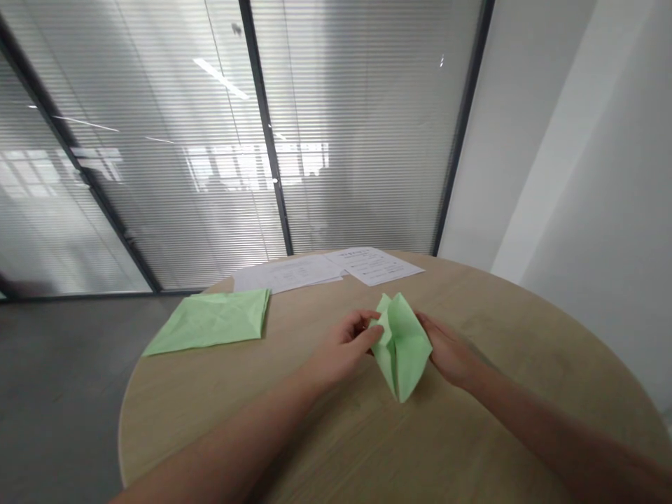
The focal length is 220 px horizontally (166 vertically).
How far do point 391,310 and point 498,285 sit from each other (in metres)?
0.458

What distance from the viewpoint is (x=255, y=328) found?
1.452 feet

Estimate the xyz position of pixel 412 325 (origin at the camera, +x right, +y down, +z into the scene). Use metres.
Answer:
(0.094, 0.120, 0.274)

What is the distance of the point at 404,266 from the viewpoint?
72.0 centimetres

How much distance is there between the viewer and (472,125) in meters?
1.260

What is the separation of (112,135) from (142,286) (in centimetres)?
779.4

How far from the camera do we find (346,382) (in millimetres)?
331

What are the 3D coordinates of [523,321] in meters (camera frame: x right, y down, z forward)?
(0.375, 0.184, 0.446)

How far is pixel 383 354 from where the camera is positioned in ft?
0.935

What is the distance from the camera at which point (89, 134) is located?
6.019 meters

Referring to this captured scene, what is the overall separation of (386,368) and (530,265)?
124.3cm

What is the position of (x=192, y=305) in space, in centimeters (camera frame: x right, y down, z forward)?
(-34.2, 16.9, 53.2)

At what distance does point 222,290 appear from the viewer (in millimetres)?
618

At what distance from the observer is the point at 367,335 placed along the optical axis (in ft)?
0.930

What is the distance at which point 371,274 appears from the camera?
2.185 feet
